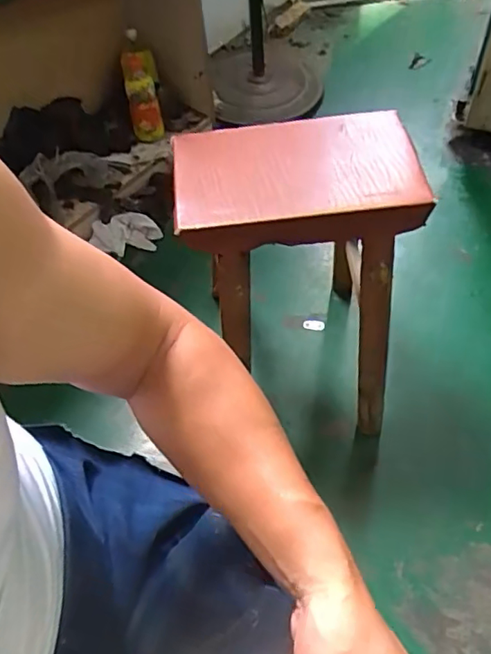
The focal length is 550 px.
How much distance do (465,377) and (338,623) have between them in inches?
40.22

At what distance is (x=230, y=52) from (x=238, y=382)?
6.609ft

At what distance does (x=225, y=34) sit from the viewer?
233.8 centimetres

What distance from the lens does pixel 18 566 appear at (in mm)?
332

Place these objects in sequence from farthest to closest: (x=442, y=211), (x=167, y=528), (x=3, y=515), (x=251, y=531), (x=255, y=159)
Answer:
1. (x=442, y=211)
2. (x=255, y=159)
3. (x=167, y=528)
4. (x=251, y=531)
5. (x=3, y=515)

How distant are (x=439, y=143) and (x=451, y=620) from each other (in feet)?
4.558

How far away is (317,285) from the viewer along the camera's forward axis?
1372 millimetres

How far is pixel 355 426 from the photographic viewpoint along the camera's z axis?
3.628ft

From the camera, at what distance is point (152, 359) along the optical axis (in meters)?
0.370

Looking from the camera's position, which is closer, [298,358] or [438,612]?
[438,612]

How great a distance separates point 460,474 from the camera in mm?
1072

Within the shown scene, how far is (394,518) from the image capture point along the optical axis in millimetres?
1034

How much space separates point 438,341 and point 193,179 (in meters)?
0.723

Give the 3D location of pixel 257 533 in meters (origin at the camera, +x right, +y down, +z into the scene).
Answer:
(0.008, 0.136, 0.355)

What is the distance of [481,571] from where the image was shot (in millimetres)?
959

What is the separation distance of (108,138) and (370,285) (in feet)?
3.628

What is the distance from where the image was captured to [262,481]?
353mm

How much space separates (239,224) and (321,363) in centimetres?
53.3

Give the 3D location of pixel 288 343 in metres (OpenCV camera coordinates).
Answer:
(0.101, 0.041, 1.291)

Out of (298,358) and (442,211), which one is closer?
(298,358)

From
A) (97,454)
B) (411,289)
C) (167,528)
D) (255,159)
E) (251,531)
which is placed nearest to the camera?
(251,531)

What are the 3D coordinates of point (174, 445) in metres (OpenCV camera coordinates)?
(-0.051, 0.086, 0.392)

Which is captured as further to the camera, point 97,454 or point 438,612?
point 438,612
